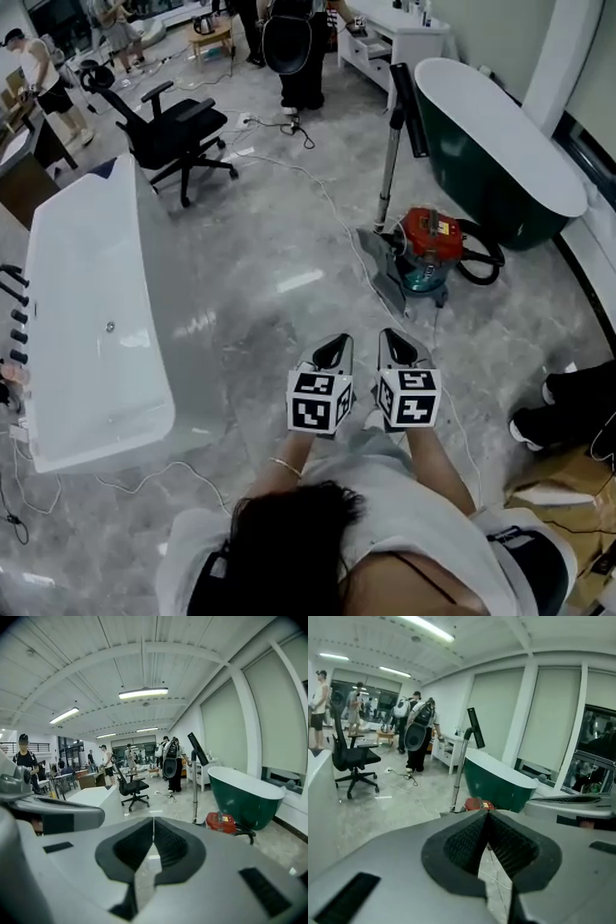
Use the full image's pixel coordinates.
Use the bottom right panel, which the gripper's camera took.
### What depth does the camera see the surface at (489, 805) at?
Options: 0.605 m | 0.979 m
0.979 m

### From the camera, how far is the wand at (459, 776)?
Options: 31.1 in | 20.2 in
31.1 in

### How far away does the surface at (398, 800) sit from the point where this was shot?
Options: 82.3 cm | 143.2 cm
143.2 cm

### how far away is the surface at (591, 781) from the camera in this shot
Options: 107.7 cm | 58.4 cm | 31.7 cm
107.7 cm

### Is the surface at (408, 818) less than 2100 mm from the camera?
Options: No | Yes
Yes

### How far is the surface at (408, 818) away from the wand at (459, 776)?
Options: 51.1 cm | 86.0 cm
86.0 cm

